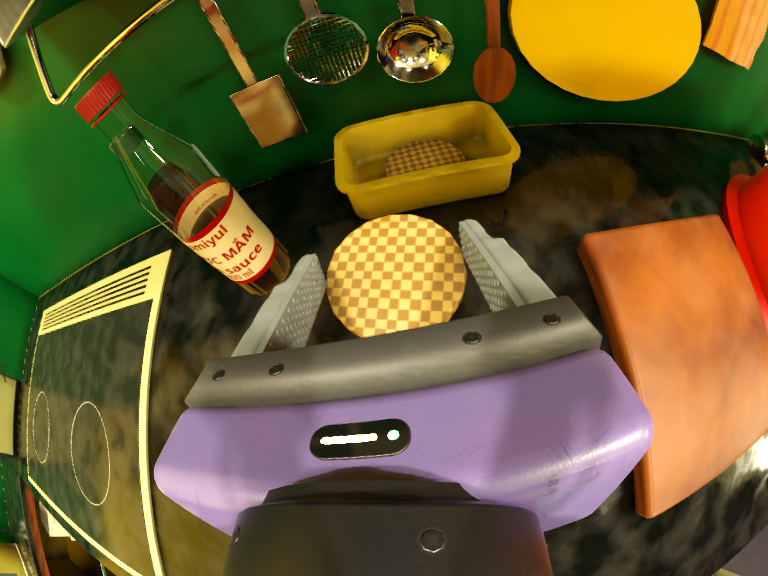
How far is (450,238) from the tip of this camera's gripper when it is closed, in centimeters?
4.0

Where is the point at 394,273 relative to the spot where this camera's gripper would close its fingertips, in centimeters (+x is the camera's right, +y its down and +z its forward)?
(0.3, 1.2, 0.0)

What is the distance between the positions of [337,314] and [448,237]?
0.277 feet

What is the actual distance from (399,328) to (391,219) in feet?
0.252

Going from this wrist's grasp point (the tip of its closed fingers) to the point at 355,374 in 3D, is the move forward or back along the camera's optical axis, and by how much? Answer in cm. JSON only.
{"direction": "back", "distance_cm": 11.8}

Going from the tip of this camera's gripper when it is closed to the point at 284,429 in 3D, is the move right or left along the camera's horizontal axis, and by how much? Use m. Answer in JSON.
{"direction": "left", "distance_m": 0.024}

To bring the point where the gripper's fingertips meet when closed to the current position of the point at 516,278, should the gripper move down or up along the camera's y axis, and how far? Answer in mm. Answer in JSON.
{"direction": "down", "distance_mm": 17}

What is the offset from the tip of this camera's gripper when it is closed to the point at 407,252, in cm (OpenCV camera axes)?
(1.1, -0.2, 0.4)

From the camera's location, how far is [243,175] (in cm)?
37.0

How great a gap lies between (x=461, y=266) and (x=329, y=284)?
0.083 meters

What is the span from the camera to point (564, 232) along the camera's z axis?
0.260 metres

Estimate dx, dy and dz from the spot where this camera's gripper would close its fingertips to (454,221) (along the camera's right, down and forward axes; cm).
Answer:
(6.7, -4.6, 10.6)

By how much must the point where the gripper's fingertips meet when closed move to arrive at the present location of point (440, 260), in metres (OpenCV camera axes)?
(0.031, 0.004, -0.003)

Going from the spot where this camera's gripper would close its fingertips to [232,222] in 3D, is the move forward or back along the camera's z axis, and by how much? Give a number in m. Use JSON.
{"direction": "forward", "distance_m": 0.029}

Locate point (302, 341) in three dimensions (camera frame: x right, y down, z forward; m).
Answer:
(-0.039, 0.026, 0.140)

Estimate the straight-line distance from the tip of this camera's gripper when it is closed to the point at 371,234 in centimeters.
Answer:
2.5

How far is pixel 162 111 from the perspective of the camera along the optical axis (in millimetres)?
246

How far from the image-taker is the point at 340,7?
19.3cm

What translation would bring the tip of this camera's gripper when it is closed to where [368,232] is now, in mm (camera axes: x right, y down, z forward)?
(-14, -17, 16)

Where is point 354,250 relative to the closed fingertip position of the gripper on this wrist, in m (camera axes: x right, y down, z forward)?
(-0.023, -0.004, 0.013)
